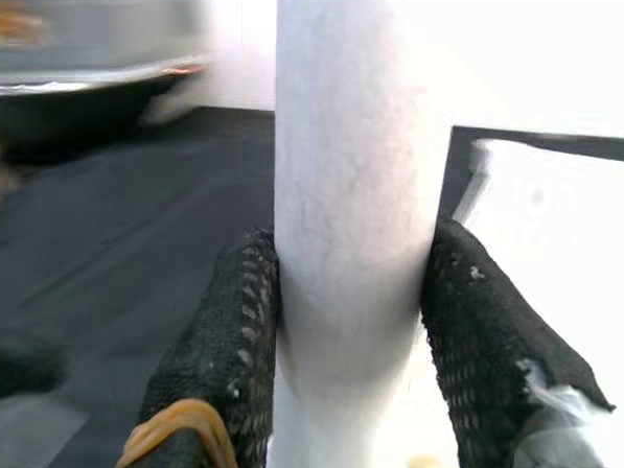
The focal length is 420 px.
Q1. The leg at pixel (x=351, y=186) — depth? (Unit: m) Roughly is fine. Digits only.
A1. 0.07

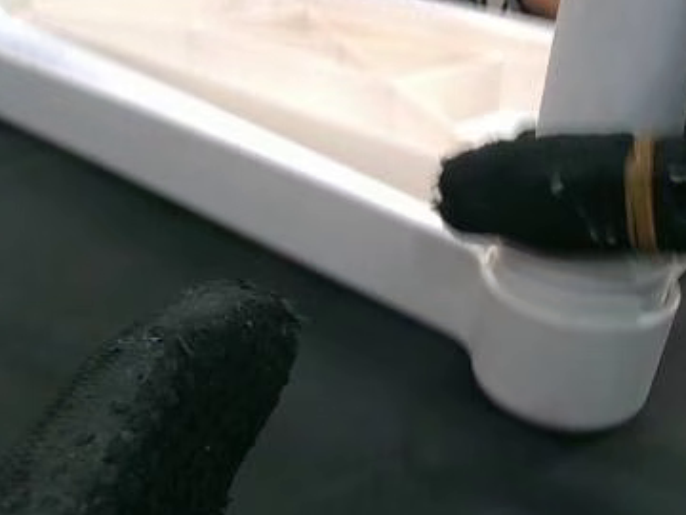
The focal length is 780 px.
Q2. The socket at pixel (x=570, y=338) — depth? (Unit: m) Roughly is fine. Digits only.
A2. 0.24

